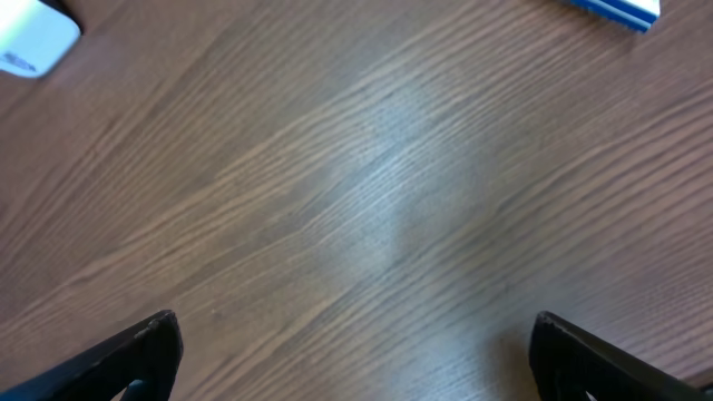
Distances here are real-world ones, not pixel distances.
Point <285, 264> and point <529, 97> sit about 26.7 centimetres from each other.
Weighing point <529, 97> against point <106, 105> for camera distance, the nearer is point <529, 97>.
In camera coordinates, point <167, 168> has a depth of 37.9 centimetres.
